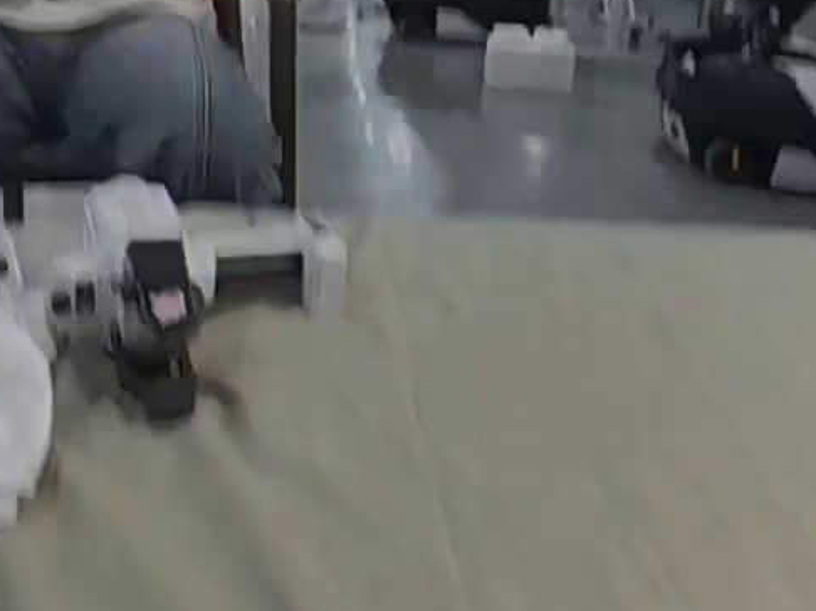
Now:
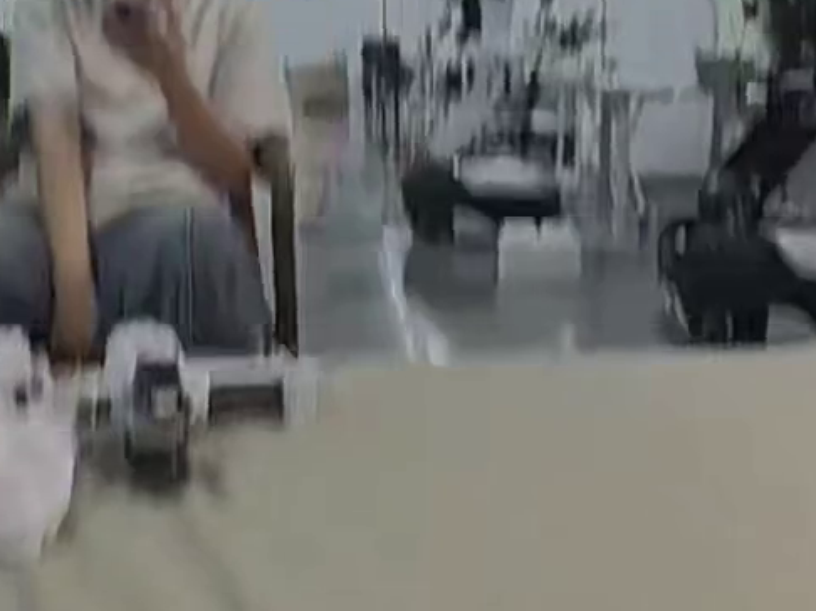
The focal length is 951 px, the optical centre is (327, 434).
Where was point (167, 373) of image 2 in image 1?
[168, 259]
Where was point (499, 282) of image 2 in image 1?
[485, 89]
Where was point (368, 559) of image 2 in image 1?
[432, 537]
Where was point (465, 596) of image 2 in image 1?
[558, 602]
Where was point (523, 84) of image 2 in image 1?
out of view
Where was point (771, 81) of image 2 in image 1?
out of view
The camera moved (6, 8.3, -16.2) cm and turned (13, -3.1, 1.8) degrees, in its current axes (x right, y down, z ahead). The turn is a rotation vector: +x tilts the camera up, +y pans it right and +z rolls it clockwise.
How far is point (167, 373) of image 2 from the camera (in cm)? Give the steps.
Match in image 1: (168, 259)
Lens distortion: small
Corrected for the turn = (168, 259) rotated by (-13, 3.1, -1.8) degrees = (221, 481)
Parallax in y = 481 - 373 = 108 px
Pixels from centre = 481 - 434 = 47 px
Depth = (focal length * move down - pixels from centre * move ahead) / parallax = (951 * 8.3 - 47 * (-16.2)) / 108 = (7893.3 - (-761.4)) / 108 = 8654.7 / 108 = 80.1 cm
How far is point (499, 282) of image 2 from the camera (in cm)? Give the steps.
Match in image 1: (485, 89)
Lens distortion: too large to triangulate
Depth ~ 359.6 cm
